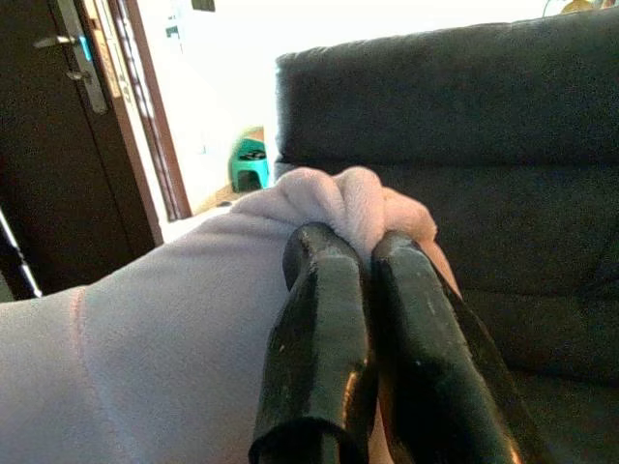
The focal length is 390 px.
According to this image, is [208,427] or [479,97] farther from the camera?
[479,97]

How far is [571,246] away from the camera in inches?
20.91

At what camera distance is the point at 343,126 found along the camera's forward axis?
0.637 m

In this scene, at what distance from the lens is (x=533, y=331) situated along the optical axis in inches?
21.86

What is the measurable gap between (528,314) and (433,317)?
58.5 cm

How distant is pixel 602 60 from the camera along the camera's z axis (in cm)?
48.6

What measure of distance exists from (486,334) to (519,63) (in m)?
0.572

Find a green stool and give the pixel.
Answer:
[250, 160]

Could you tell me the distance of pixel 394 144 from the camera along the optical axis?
611mm

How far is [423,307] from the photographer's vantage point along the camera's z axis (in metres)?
0.062

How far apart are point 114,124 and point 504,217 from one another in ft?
3.113

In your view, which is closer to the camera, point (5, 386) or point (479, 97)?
point (5, 386)

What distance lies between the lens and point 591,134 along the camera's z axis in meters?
0.506

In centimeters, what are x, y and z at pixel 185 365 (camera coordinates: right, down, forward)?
(-3.2, 3.5, 9.9)

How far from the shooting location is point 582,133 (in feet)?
1.669

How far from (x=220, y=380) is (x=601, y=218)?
23.13 inches

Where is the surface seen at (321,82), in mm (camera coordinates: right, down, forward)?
(15, -235, 642)
